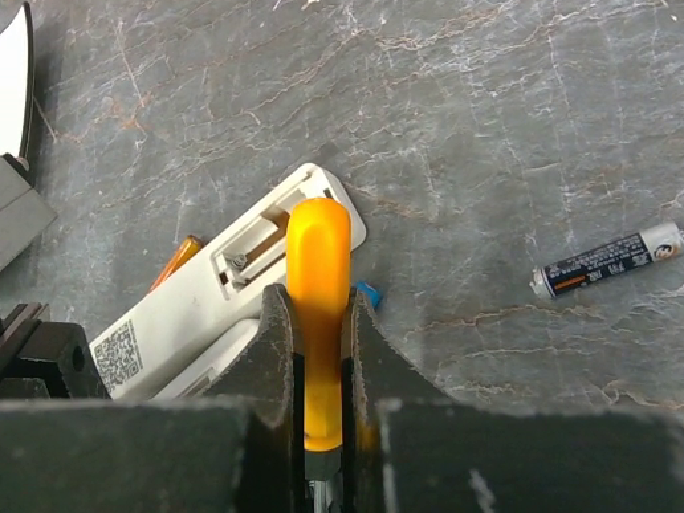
From this vantage point, how far off is the surface at (195,267)? A rough figure will do.
Around 22 centimetres.

From this vantage point, how far off is the surface at (145,211)? A rough figure will do.
Around 28 centimetres.

From this vantage point, how far off is the surface at (532,0)? A rough figure will do.
Around 19 centimetres.

From this vantage point, how far off is the surface at (545,35)? A rough figure will do.
Around 19 centimetres.

From this vantage point, how far off is the surface at (354,133)? A rough figure will do.
Around 22 centimetres.

From this vantage point, how far off is the surface at (473,257)? A rough figure will do.
Around 18 centimetres.

